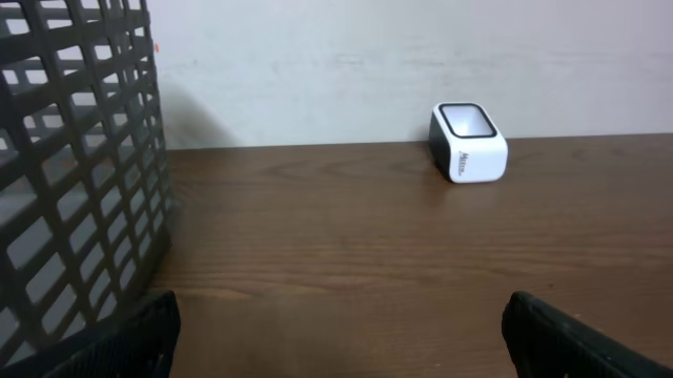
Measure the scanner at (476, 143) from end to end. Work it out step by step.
Physical size ≈ 11.8 cm
Opposite edges: (428, 143), (507, 143)
Size in pixels = 507 - 428 = 79 px
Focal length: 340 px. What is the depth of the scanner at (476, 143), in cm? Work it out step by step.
Depth = focal length * physical size / size in pixels = 340 * 11.8 / 79 = 50.8 cm
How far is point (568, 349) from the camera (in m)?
0.070
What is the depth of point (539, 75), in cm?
57.9
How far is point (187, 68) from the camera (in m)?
0.511
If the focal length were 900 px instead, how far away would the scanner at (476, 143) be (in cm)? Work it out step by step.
Depth = focal length * physical size / size in pixels = 900 * 11.8 / 79 = 134.4 cm
